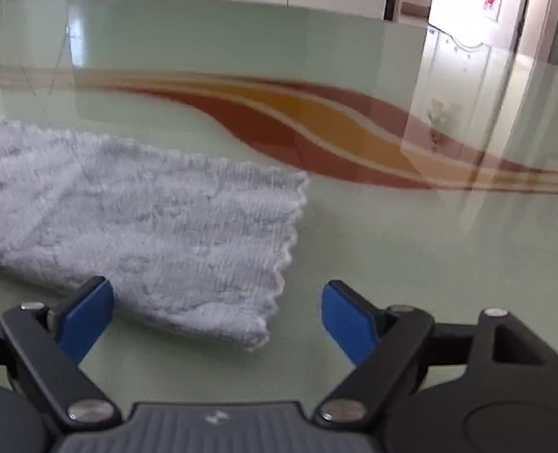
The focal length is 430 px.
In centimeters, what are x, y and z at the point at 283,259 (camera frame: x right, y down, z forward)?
(0.2, 1.4, 18.1)

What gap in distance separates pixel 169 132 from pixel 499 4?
2.372 meters

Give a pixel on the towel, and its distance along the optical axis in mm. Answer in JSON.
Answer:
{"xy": [128, 208], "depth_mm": 193}

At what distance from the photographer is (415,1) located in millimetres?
2435

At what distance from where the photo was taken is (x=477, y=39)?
7.093 ft

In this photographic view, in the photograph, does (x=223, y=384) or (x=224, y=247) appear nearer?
(x=223, y=384)

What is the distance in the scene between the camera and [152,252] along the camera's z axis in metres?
0.175

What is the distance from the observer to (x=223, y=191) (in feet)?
0.687

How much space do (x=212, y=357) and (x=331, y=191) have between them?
0.123 metres

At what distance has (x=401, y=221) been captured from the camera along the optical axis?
22.9 centimetres

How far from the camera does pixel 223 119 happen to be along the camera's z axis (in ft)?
0.958

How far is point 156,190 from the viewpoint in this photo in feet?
0.669

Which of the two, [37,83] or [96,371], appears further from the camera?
[37,83]

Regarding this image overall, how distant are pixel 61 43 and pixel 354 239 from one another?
0.389 meters

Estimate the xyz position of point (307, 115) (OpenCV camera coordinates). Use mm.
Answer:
(22, -81, 309)

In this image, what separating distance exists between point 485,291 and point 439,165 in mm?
110

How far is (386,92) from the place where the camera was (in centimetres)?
35.7

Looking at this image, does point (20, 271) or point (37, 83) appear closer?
point (20, 271)
